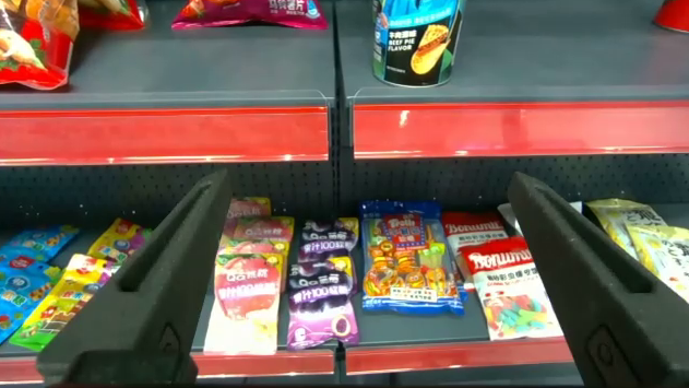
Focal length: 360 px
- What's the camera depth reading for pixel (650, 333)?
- Roughly 67 millimetres
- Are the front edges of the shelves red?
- Yes, they are.
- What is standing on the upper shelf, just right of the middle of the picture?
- It is a can-shaped snack container labeled beef pie flavor.
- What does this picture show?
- A two-fingered gripper is reaching toward dark store shelves with red edges that hold colorful bags of snacks and candy.
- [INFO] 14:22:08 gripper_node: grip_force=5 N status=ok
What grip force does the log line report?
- 5 N
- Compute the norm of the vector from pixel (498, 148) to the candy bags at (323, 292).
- Roughly 405 millimetres
